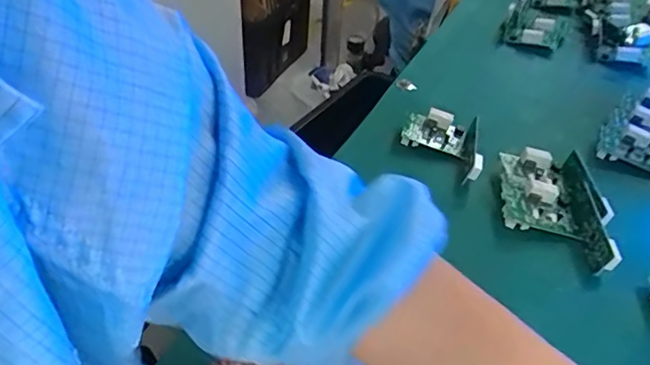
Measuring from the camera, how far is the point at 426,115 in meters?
0.65

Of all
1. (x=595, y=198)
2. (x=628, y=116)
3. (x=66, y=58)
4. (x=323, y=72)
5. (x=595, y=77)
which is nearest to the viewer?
(x=66, y=58)

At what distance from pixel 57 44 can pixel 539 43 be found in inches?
29.56

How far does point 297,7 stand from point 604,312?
1.69m

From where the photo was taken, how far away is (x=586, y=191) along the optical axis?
542mm

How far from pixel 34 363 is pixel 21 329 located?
0.02 m

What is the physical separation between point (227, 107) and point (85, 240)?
85 mm

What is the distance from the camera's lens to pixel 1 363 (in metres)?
0.17

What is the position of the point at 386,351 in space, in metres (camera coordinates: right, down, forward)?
(0.035, 0.098, 0.308)

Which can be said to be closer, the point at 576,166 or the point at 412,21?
the point at 576,166

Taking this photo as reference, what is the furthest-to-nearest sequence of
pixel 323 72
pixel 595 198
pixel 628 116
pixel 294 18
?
pixel 294 18, pixel 323 72, pixel 628 116, pixel 595 198

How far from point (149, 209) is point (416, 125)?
477mm

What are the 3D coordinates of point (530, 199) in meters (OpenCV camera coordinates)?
(0.208, 0.017, 0.539)

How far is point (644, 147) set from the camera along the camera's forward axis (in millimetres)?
599

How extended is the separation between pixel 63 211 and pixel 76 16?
6.5cm

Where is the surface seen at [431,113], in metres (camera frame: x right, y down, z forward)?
(0.128, -0.083, 0.644)

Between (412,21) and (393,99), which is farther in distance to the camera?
(412,21)

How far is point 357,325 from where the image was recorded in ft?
0.89

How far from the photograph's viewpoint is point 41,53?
164 mm

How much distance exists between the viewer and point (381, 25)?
145.8 centimetres

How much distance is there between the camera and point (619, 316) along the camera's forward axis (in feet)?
1.59

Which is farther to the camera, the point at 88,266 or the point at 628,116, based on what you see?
the point at 628,116

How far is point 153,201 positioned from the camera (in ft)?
0.64
